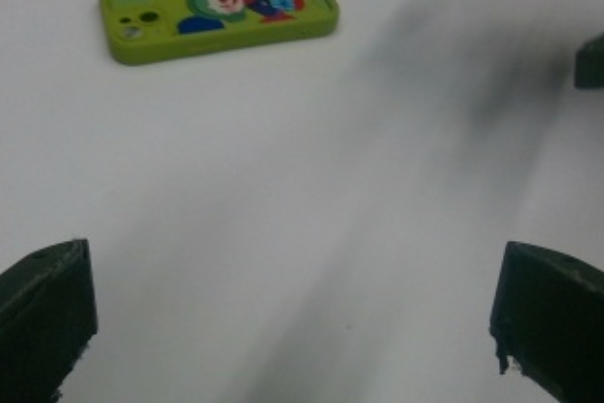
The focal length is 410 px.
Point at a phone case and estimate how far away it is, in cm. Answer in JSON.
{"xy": [160, 31], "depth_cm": 24.9}
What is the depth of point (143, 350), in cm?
16.4
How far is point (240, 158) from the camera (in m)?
0.216
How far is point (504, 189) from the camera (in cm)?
21.8
